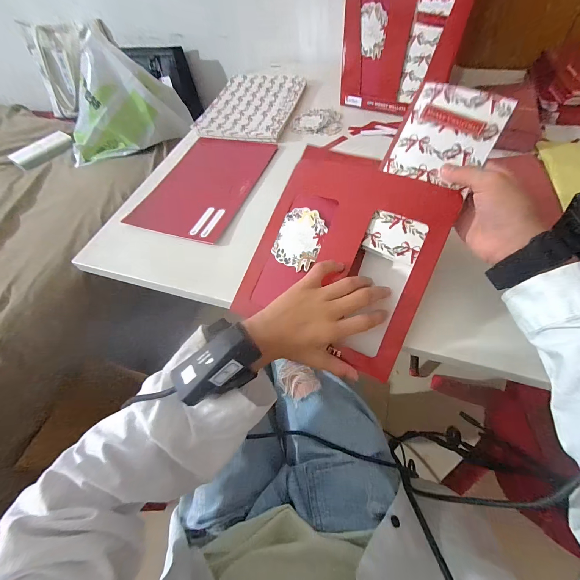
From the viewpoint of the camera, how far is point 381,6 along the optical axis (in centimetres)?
44.9

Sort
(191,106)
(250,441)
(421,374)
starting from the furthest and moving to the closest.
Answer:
(191,106) > (421,374) > (250,441)

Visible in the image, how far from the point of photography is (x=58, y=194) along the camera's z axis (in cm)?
71.3

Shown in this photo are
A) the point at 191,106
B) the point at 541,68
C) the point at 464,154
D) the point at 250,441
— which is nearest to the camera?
the point at 464,154

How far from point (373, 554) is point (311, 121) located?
0.67 meters

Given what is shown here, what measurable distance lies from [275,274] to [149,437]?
19.7 cm

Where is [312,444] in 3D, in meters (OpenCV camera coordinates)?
(0.028, 0.193, 0.349)

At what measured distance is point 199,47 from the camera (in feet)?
2.68

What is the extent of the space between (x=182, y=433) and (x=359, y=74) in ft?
2.17

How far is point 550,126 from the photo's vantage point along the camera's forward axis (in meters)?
0.50

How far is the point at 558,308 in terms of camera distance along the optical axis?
0.21 metres

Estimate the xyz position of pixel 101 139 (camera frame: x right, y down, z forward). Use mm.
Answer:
(-498, -397, 735)

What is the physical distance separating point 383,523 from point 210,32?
1167 mm

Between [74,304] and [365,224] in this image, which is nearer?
[365,224]

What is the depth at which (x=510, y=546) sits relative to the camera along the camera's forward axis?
1.059 ft

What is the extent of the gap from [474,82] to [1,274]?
44.18 inches

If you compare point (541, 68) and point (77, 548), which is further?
point (541, 68)

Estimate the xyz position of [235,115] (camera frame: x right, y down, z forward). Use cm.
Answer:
(-11.5, -36.7, 58.7)

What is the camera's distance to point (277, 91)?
63.9 cm

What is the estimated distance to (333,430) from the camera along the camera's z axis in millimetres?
342

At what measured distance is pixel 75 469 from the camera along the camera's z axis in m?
0.20

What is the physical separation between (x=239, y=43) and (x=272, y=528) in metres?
1.10

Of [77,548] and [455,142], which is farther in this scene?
[455,142]
